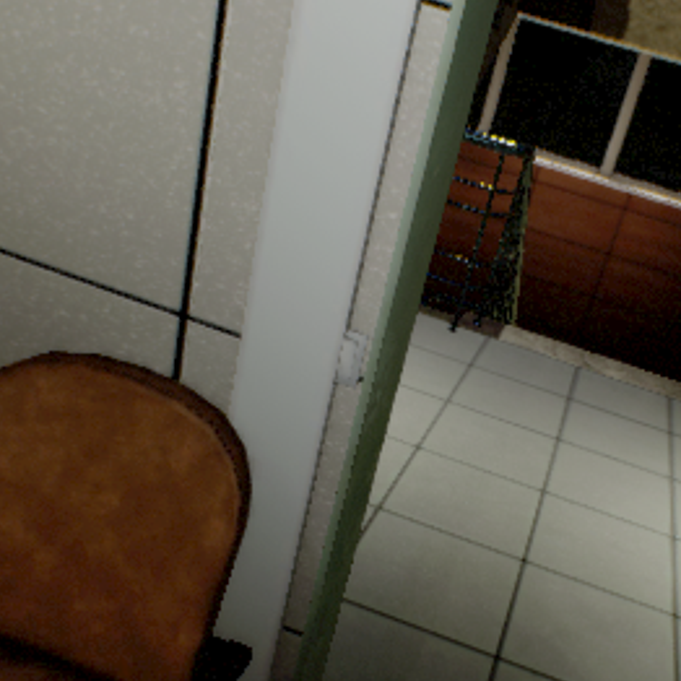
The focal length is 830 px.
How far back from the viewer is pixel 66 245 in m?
1.32

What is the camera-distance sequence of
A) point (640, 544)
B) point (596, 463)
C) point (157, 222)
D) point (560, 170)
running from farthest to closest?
point (560, 170), point (596, 463), point (640, 544), point (157, 222)

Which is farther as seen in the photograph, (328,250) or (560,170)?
(560,170)

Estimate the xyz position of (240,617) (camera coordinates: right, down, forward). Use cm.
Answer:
(-17, 48, 139)

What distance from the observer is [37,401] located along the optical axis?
46.6 inches

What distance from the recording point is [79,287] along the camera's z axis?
4.37 feet

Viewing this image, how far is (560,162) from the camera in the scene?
9.04m

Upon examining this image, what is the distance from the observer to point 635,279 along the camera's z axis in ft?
29.3

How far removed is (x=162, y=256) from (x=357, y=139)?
1.15 ft

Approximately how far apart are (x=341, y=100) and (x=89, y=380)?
50cm

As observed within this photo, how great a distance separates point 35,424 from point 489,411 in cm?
261

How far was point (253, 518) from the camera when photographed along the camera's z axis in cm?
132

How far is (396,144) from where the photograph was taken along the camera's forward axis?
1102 millimetres

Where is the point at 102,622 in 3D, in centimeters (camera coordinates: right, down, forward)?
(-33, 41, 118)

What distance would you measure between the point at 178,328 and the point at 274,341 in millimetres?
166

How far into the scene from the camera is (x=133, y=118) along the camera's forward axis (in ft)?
4.00

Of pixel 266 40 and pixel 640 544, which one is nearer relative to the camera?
pixel 266 40

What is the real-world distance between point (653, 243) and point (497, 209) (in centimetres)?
171

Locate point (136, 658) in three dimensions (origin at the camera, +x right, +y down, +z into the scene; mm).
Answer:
(-283, 454, 1159)

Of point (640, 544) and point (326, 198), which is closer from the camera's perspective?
point (326, 198)

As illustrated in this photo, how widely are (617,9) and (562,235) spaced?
335cm

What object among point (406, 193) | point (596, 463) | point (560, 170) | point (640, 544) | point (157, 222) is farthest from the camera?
point (560, 170)

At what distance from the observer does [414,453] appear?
3.07 m
